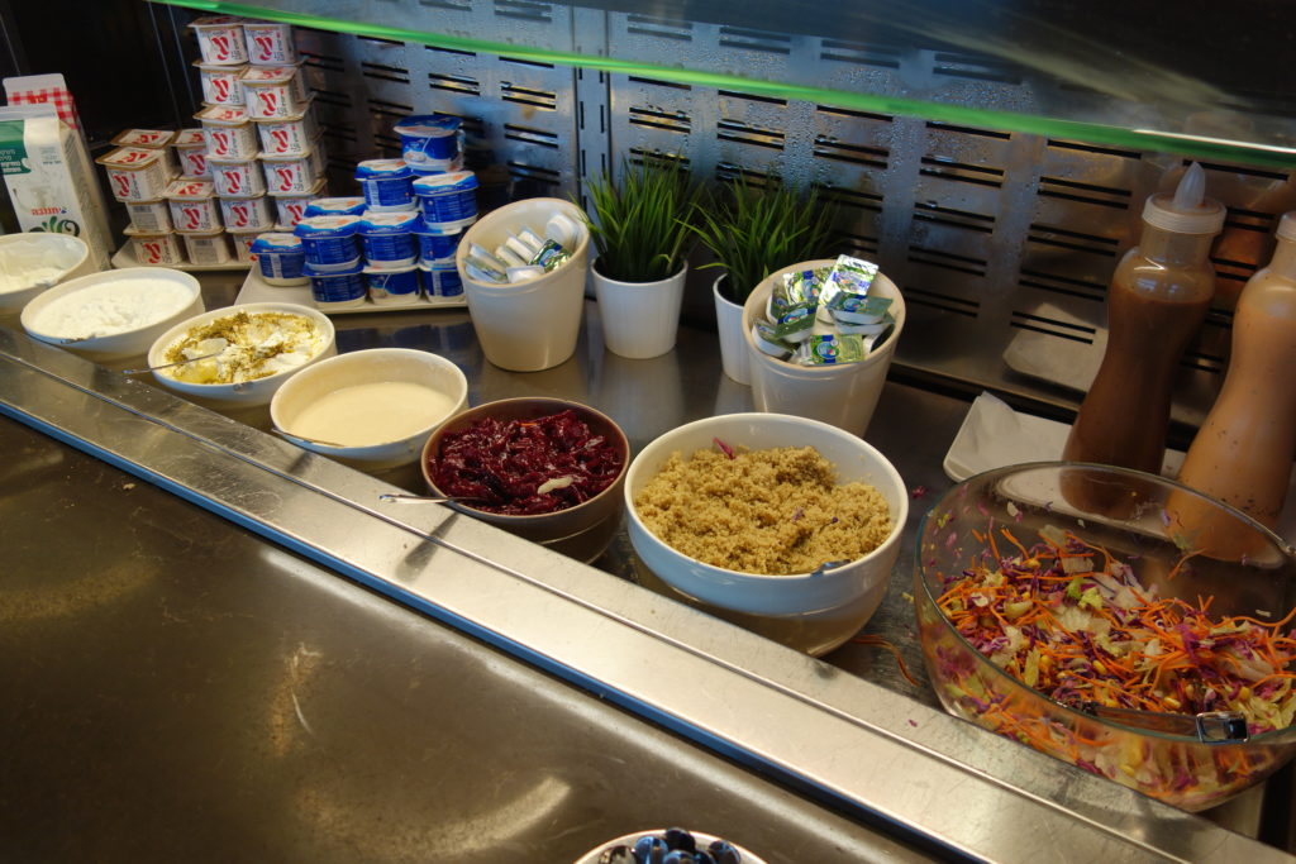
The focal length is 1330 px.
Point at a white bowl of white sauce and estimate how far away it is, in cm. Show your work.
Location: (371, 406)
Opposite edges: (272, 419), (467, 390)
Apparent span = sqrt((467 - 272)**2 + (419 - 390)**2) = 197 px
Physical span ~ 18.4 cm
Distance from the camera = focal length * physical span / apparent span = 1330 * 18.4 / 197 = 124.2 cm
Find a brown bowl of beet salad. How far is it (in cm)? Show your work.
Location: (530, 467)
Opposite edges: (424, 453), (624, 477)
Apparent span = sqrt((624 - 424)**2 + (477 - 453)**2) = 201 px
Physical span ~ 17.1 cm
Distance from the camera = focal length * physical span / apparent span = 1330 * 17.1 / 201 = 113.1 cm
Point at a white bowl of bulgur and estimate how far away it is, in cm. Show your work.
Location: (767, 518)
Opposite edges: (625, 488), (897, 543)
Apparent span = sqrt((897 - 625)**2 + (543 - 488)**2) = 278 px
Physical span ~ 21.9 cm
Distance from the camera = focal length * physical span / apparent span = 1330 * 21.9 / 278 = 104.8 cm
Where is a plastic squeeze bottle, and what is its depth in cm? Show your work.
Location: (1144, 339)
Opposite edges: (1092, 507), (1199, 166)
Apparent span = sqrt((1199 - 1092)**2 + (507 - 166)**2) = 357 px
Physical span ~ 28.4 cm
Distance from the camera = focal length * physical span / apparent span = 1330 * 28.4 / 357 = 105.8 cm
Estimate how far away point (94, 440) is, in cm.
117.1
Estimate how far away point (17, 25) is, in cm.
158.4
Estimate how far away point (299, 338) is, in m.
1.323
